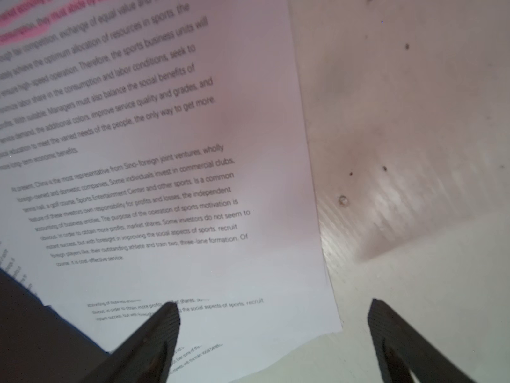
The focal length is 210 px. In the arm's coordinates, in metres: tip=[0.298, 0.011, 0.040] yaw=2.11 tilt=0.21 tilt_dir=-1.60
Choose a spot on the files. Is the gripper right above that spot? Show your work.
Files: at (175, 166)
Where the gripper would land: (279, 266)
Error right in the image ≈ -0.053 m
Error up in the image ≈ 0.053 m
Image right, in the arm's axes = (cos(yaw), sin(yaw)) = (cos(2.11), sin(2.11)) = (-0.513, 0.858)
Image up, in the arm's axes = (-sin(yaw), cos(yaw)) = (-0.858, -0.513)
Move = error right × image right + error up × image up = -0.053 × (-0.513, 0.858) + 0.053 × (-0.858, -0.513) = (-0.018, -0.073) m
Goal = tip + move = (0.298, 0.011) + (-0.018, -0.073) = (0.280, -0.062) m
Distance to move = √((-0.018)² + (-0.073)²) = 0.075 m
Lined up (within 0.02 m)? 0.075 ≥ 0.02, so no
